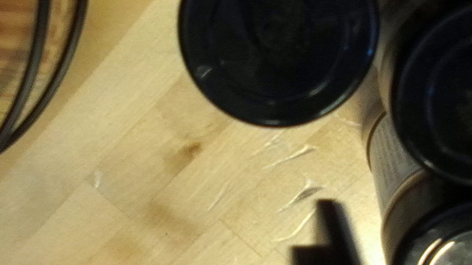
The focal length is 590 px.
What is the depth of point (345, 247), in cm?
12.6
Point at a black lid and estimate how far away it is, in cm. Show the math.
Location: (280, 22)
Opposite edges: (179, 26), (377, 26)
Size in the image = 377 − 179 = 198 px
Real size ≈ 4.3 cm
Depth = focal length × real size ÷ size in the image = 590 × 4.3 ÷ 198 = 12.8 cm
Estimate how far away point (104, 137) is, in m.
0.26
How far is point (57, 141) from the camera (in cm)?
26.4
